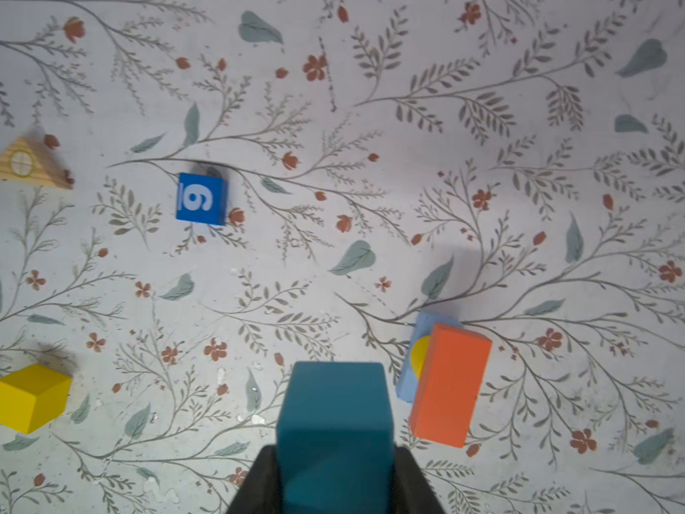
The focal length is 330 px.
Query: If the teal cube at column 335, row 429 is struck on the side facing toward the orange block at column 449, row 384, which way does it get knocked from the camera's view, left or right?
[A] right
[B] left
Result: [B]
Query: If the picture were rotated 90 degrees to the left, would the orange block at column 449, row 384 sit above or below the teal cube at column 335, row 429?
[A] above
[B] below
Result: [A]
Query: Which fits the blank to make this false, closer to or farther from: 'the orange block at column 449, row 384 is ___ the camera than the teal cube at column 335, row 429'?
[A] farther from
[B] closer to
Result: [B]
